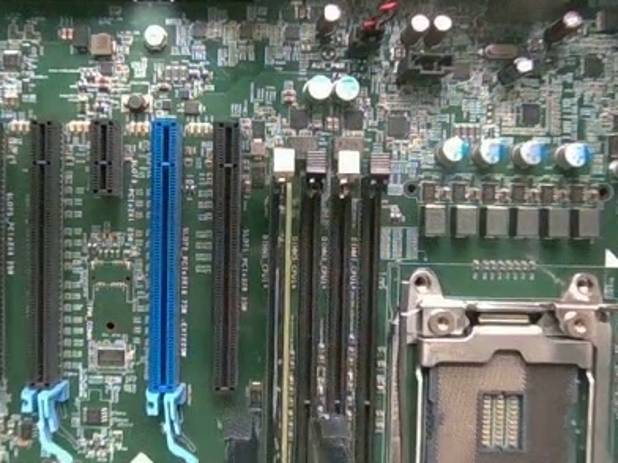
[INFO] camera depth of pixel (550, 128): 0.222 meters
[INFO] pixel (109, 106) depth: 0.207 meters
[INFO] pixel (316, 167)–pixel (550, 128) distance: 0.087 meters
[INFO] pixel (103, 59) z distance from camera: 0.206 meters
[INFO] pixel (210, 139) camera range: 0.211 meters
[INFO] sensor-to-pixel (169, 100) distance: 0.209 meters
